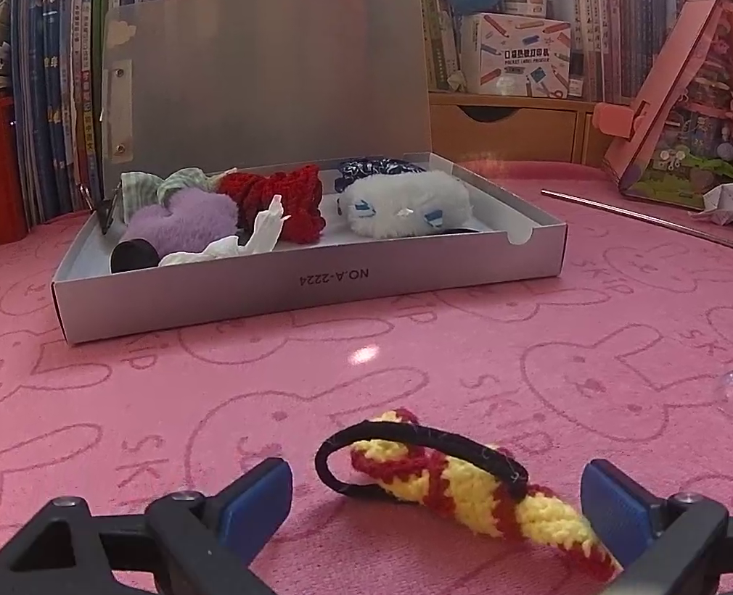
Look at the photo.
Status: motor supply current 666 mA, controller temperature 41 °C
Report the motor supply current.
666 mA
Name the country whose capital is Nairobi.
Nairobi is the capital of Kenya.
Is the surface at (240, 159) more than 0.3 meters from where the picture was taken?
yes
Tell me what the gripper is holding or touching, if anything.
The gripper isn't gripping anything, though the end of the red-and-yellow knitted piece is right by its right jaw.
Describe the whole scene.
A surface covered in pink fabric with a rabbit pattern holds a shallow white box containing scrunchies and fluffy items in purple, red, white and other colours. In front of it, a black elastic band with a red-and-yellow knitted piece lies near the open jaws of a gripper. Books, a wooden drawer and a small printed box stand in the background.
Looking at this photo, what's the depth of the pink mat at pixel (510, 348) in m?
approximately 0.250 meters
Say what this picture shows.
A gripper is positioned over a pink cloth with a red-and-yellow knitted hair tie on it, in front of an open white box of hair accessories.
As seen in the photo, which lies farther from the camera: the surface at (33, 111) or the surface at (224, 322)?
the surface at (33, 111)
